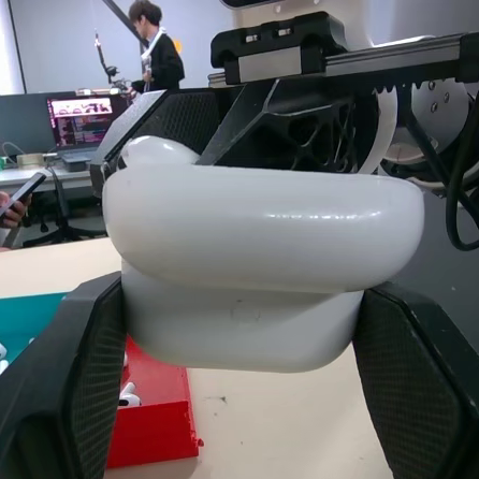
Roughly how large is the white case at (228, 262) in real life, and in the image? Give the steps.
Physical span: about 4.5 cm
Endpoints: (112, 243), (373, 286)
Apparent span = sqrt((373 - 112)^2 + (286 - 243)^2) = 265 px
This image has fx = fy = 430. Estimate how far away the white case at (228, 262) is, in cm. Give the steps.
Depth = focal length * physical span / apparent span = 430 * 4.5 / 265 = 7.3 cm
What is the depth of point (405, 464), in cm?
7.1
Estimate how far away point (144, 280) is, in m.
0.087
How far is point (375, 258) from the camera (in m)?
0.069
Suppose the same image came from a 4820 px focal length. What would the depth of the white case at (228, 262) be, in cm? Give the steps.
Depth = focal length * physical span / apparent span = 4820 * 4.5 / 265 = 81.8 cm
